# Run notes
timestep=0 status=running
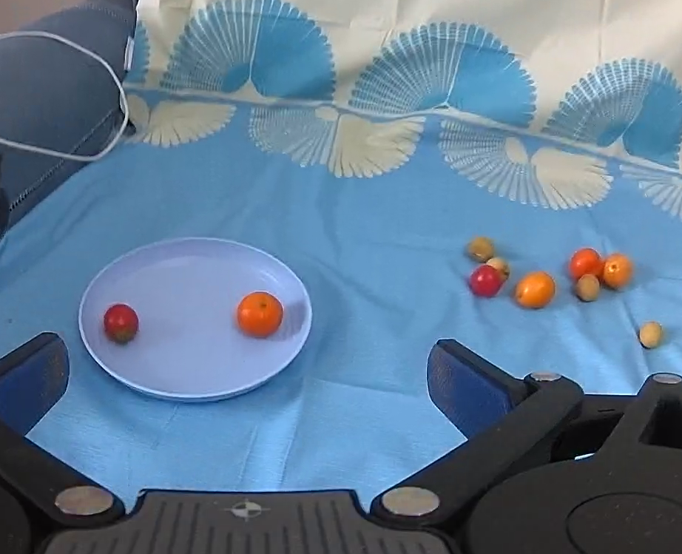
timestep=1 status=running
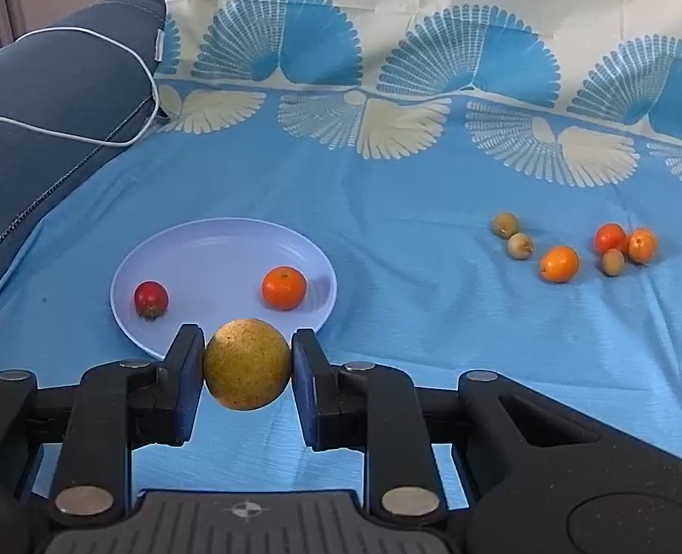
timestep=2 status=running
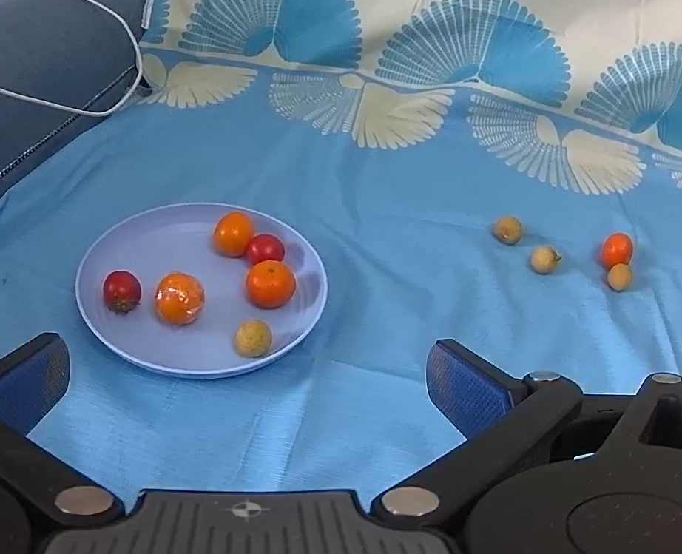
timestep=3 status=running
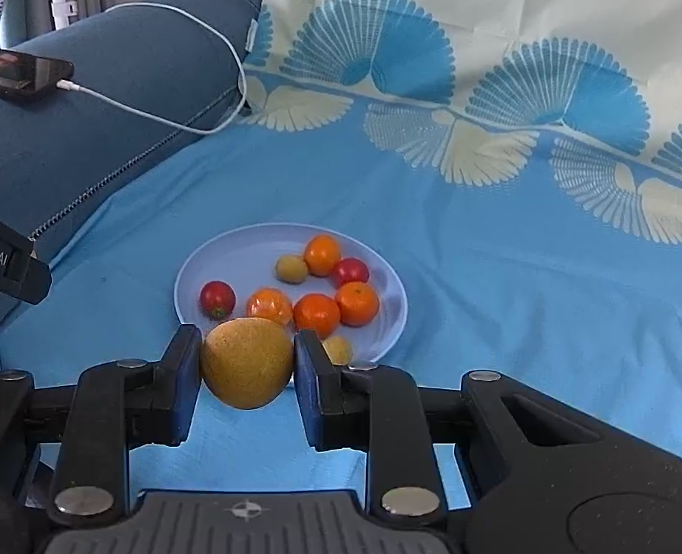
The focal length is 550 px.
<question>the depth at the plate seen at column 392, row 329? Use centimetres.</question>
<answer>45.4 centimeters.</answer>
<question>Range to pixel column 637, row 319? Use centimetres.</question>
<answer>50.9 centimeters.</answer>
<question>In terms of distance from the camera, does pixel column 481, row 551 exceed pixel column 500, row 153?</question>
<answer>No.</answer>
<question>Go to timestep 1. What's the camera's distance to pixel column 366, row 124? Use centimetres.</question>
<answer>72.9 centimeters.</answer>
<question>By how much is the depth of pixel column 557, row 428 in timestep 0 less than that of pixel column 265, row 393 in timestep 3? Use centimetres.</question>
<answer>4.3 centimeters.</answer>
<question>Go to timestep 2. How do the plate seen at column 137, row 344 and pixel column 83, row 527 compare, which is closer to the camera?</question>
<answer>Pixel column 83, row 527.</answer>
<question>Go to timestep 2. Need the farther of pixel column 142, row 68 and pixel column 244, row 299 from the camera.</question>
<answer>Pixel column 142, row 68.</answer>
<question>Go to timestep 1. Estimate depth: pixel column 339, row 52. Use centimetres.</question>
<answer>76.9 centimeters.</answer>
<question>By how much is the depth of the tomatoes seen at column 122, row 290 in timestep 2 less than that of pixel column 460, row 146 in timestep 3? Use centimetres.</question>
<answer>32.1 centimeters.</answer>
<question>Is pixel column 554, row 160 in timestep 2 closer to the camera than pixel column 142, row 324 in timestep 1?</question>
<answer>No.</answer>
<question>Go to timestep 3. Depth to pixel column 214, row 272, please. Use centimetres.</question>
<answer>49.2 centimeters.</answer>
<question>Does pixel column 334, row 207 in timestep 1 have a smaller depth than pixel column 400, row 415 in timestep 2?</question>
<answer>No.</answer>
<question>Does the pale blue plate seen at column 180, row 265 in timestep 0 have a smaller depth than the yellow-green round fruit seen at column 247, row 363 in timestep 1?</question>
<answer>No.</answer>
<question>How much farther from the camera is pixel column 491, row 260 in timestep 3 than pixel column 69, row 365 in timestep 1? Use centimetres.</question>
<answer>15.4 centimeters.</answer>
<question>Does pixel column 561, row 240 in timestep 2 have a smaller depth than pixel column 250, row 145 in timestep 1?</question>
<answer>Yes.</answer>
